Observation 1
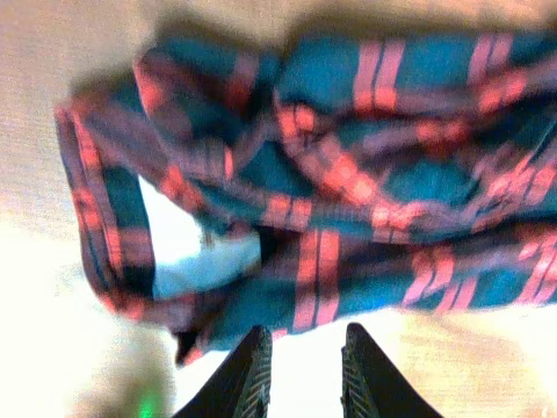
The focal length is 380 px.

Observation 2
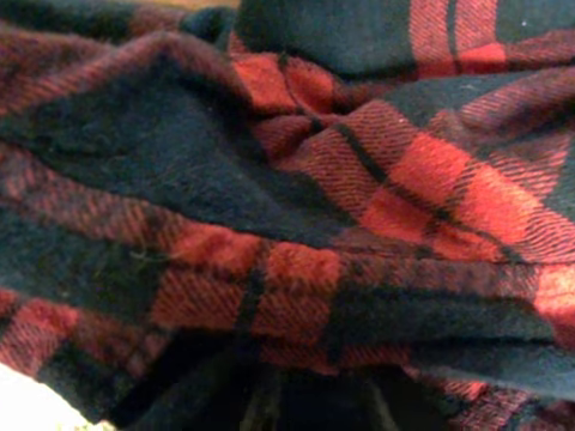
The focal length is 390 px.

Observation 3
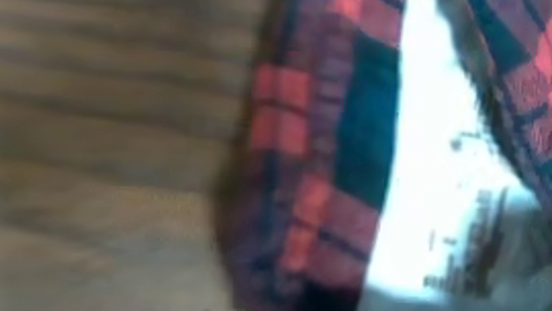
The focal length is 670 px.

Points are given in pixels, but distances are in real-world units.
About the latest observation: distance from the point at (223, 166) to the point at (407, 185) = 5 cm
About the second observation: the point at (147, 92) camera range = 8 cm
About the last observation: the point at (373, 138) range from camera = 18 cm
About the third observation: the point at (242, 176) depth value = 18 cm
